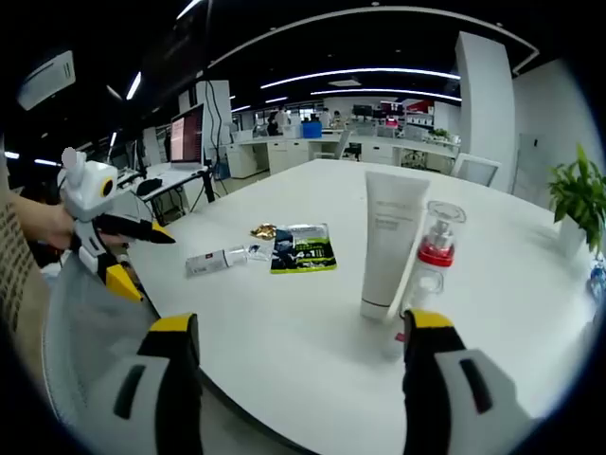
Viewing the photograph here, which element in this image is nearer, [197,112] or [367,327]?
[367,327]

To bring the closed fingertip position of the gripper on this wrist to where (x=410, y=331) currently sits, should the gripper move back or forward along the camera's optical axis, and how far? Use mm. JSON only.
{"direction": "back", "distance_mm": 53}

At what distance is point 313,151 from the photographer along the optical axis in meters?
2.75

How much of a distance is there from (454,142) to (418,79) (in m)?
1.91

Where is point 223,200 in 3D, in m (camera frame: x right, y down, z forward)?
(-0.289, -0.096, 0.701)

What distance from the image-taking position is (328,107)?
5082mm

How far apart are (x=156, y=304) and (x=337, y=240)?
38.3 centimetres

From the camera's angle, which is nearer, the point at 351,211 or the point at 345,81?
the point at 351,211

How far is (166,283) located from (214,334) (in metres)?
0.17

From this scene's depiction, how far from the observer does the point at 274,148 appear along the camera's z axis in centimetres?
295.3

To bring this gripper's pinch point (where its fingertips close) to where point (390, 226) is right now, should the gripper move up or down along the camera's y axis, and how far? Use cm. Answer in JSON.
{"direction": "up", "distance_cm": 5.5}

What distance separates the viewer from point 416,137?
3.70m

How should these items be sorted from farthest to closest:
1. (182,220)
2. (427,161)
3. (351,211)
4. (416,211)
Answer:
1. (427,161)
2. (182,220)
3. (351,211)
4. (416,211)

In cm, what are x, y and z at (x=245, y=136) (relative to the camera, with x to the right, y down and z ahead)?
(-109.7, -177.4, 353.3)

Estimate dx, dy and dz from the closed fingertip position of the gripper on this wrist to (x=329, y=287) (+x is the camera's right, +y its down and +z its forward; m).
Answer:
(0.033, 0.041, 0.172)

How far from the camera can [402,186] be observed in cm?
15.8

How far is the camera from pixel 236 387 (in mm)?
162

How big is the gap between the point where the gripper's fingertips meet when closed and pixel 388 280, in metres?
0.11

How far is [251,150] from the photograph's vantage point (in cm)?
369.4

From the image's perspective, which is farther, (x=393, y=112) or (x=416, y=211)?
(x=393, y=112)

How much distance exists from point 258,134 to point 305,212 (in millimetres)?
4225

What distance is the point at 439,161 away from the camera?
3.45m

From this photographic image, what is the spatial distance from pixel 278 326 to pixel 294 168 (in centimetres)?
92.8

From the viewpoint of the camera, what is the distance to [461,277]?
26.6cm

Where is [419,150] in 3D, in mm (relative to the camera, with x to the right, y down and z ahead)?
(1405, -900, 1936)

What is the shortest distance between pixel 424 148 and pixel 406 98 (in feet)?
11.69

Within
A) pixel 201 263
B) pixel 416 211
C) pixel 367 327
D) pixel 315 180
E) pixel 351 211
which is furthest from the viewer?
pixel 315 180
